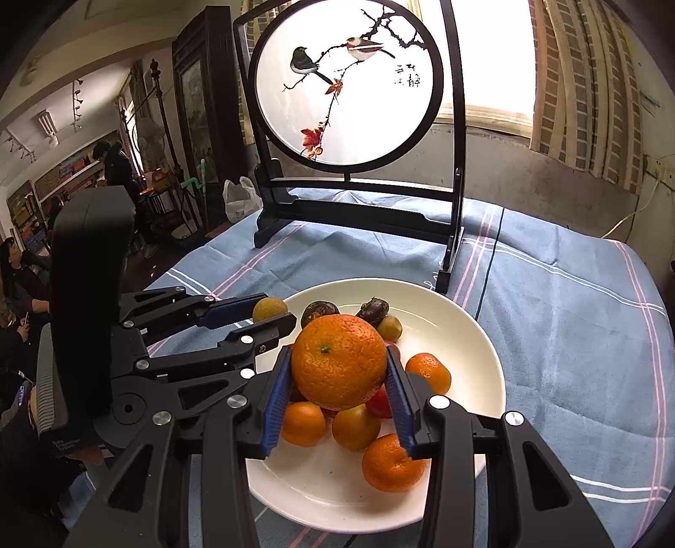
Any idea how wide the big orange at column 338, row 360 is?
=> About 1.6 in, judging by the image.
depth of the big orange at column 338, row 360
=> Close to 3.9 in.
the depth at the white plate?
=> It's 6.3 in away.
